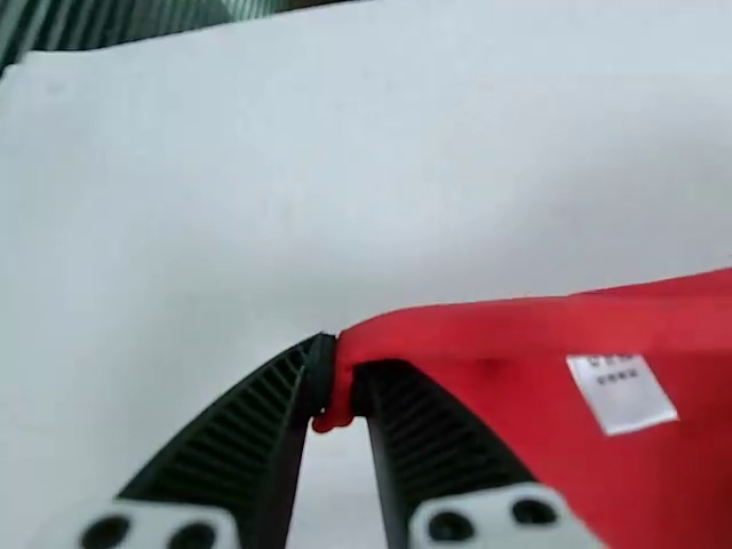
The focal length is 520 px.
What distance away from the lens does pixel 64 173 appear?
0.388 meters

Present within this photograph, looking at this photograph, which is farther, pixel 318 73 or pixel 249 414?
pixel 318 73

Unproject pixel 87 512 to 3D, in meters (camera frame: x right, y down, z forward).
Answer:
(-0.039, 0.034, 0.073)

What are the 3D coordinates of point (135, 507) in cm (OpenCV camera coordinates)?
(-3.3, 3.4, 7.5)

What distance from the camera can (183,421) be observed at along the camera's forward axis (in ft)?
0.997

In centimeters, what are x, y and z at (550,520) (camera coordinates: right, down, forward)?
(2.7, 3.6, 7.6)

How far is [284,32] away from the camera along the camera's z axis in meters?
0.376

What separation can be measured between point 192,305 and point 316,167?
0.387 ft

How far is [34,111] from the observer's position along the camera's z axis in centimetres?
41.6

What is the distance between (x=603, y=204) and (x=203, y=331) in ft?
0.798

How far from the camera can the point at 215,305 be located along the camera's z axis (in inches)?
12.68

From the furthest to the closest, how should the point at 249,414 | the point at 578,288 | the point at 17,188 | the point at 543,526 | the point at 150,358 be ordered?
the point at 17,188 → the point at 150,358 → the point at 578,288 → the point at 249,414 → the point at 543,526

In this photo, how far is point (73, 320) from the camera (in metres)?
0.346

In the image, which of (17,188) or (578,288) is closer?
(578,288)

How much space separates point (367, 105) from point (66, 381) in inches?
10.37

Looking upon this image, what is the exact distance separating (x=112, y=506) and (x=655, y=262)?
0.268 m

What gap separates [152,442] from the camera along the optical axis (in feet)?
0.999

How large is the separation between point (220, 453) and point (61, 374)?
0.984 feet

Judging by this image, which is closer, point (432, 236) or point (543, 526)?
point (543, 526)

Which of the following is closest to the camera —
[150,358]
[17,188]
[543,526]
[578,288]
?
[543,526]

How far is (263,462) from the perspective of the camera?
92 millimetres

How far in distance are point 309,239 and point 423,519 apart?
0.838 ft

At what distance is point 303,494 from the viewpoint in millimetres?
273
